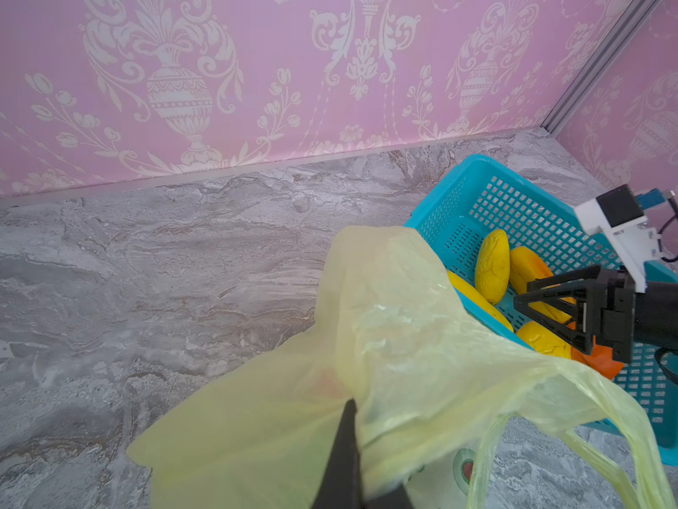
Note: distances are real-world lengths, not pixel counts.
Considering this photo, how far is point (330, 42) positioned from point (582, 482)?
0.643 meters

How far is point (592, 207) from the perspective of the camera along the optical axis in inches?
9.99

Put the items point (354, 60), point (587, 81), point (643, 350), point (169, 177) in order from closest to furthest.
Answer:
point (643, 350) < point (354, 60) < point (169, 177) < point (587, 81)

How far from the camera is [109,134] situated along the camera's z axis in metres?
0.446

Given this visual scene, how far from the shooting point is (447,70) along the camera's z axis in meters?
0.527

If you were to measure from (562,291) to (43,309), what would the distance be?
593 millimetres

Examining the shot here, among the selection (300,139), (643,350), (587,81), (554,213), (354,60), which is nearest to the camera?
(643,350)

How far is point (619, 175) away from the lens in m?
0.635

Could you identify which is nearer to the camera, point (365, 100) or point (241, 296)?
point (241, 296)

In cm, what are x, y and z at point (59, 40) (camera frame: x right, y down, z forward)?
(-31.7, -22.9, 35.1)

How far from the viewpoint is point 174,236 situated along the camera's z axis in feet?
1.463

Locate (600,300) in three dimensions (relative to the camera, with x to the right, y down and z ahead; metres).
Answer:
(0.243, 0.040, 0.245)

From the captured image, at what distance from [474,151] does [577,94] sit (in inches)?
12.90

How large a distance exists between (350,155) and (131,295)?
0.417 metres

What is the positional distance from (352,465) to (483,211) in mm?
510

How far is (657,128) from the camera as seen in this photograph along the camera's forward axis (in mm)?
553

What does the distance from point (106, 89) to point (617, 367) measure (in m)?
0.741

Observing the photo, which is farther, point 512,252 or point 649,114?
point 649,114

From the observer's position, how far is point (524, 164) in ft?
2.063

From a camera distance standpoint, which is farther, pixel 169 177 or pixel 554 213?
pixel 169 177

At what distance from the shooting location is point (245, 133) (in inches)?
20.06

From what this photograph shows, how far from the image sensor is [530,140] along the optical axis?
682mm

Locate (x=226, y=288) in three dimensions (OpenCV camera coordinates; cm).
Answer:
(-15.2, 4.3, 41.1)
